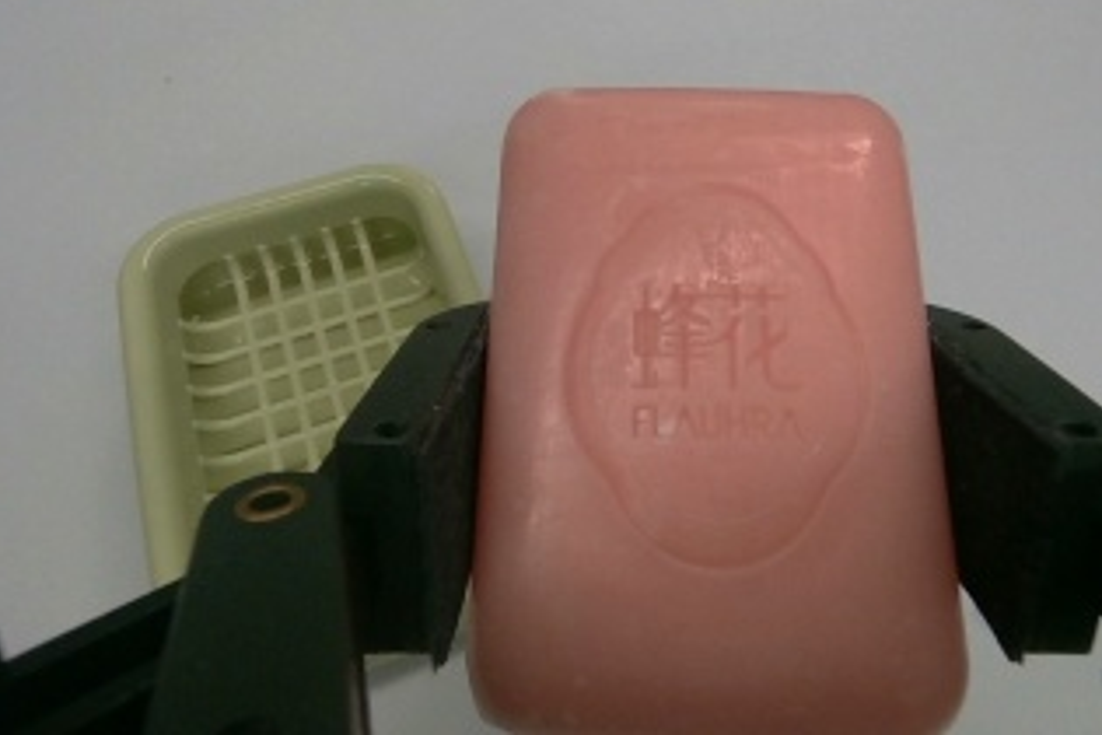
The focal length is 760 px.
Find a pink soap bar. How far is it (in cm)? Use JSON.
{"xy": [715, 568], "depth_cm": 7.4}
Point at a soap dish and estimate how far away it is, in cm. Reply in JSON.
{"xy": [285, 285], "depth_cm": 21.0}
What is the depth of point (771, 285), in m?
0.081
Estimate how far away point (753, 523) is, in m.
0.075
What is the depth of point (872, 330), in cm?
8.1
